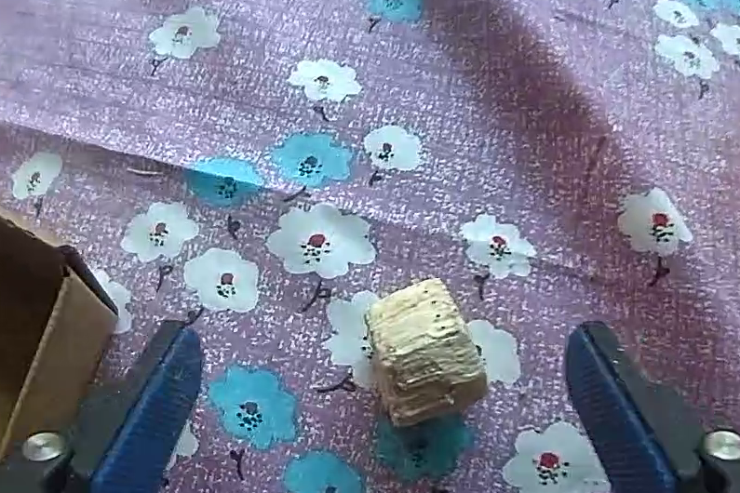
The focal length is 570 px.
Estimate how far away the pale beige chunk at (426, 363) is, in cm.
12.2
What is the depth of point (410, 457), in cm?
12.3
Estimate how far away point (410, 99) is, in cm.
17.8
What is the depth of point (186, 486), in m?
0.12
